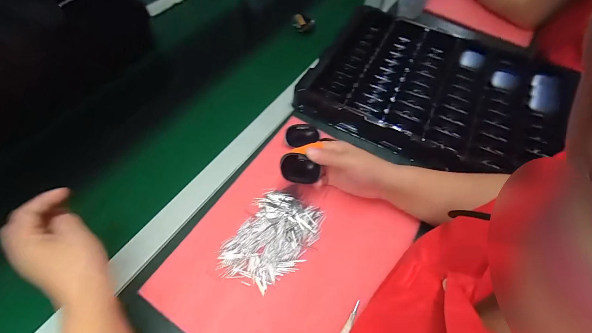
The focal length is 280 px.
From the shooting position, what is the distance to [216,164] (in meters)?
0.452

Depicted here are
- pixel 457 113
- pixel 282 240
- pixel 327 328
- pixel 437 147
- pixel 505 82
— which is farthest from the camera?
pixel 505 82

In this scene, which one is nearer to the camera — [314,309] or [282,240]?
[314,309]

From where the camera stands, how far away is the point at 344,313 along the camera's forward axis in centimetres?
33.6

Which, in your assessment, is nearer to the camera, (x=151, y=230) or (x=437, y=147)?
(x=151, y=230)

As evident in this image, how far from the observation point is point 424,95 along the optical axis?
52.3cm

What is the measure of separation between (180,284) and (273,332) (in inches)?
4.95

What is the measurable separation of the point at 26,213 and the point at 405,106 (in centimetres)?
54.6

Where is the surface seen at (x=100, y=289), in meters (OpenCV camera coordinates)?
(-0.196, 0.123, 0.280)

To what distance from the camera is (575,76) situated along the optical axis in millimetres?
543

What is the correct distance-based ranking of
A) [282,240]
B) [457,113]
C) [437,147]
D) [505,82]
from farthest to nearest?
[505,82], [457,113], [437,147], [282,240]

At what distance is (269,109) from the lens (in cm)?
52.3

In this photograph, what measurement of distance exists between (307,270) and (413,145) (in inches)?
10.27

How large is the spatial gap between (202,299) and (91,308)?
0.367 ft

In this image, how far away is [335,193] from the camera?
1.386 ft

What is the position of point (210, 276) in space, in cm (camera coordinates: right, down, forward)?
(-10.8, 13.9, 35.4)

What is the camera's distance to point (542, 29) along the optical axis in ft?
2.149

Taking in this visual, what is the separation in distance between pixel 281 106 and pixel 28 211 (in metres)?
0.379

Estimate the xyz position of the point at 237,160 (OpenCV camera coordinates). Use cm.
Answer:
(-9.7, -1.1, 46.1)

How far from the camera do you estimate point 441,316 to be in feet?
0.692

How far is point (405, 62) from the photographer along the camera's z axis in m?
0.563

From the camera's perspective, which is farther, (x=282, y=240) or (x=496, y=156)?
(x=496, y=156)
